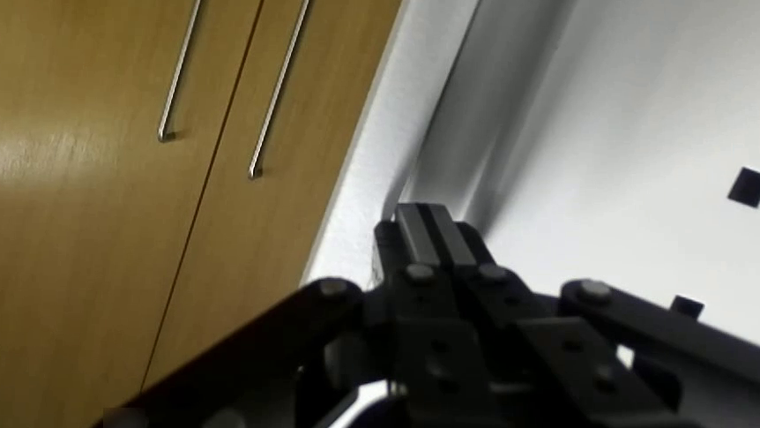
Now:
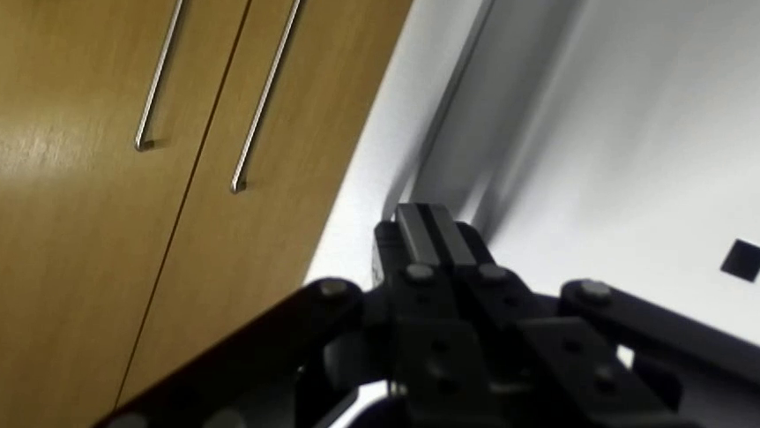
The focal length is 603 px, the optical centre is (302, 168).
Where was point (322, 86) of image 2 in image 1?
[331, 77]
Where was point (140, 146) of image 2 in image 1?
[163, 138]
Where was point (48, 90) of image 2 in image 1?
[76, 87]
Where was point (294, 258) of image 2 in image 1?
[309, 239]
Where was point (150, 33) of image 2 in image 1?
[170, 32]
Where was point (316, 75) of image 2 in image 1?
[326, 67]
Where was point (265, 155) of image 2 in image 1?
[280, 144]
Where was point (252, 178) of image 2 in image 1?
[268, 165]
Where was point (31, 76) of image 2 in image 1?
[59, 75]
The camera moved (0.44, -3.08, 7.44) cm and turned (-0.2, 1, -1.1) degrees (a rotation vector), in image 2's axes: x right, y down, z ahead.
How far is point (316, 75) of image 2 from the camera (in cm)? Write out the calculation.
Match in image 1: (326, 67)
Lens distortion: small
Corrected for the turn = (326, 67) rotated by (0.2, -1, 1.1) degrees = (317, 65)
Parallax in y = 65 - 75 = -10 px
Pixels from centre = 65 - 168 = -103 px
Depth = (focal length * move down - pixels from centre * move ahead) / parallax = (603 * (-3.08) - (-103) * 7.44) / (-10) = (-1857.24 - (-766.32)) / (-10) = -1090.92 / (-10) = 109.1 cm
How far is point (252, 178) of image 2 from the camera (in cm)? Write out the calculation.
Match in image 1: (268, 165)
Lens distortion: small
Corrected for the turn = (268, 165) rotated by (0.2, -1, 1.1) degrees = (258, 162)
Parallax in y = 162 - 178 = -16 px
Pixels from centre = 162 - 168 = -6 px
Depth = (focal length * move down - pixels from centre * move ahead) / parallax = (603 * (-3.08) - (-6) * 7.44) / (-16) = (-1857.24 - (-44.64)) / (-16) = -1812.6 / (-16) = 113.3 cm
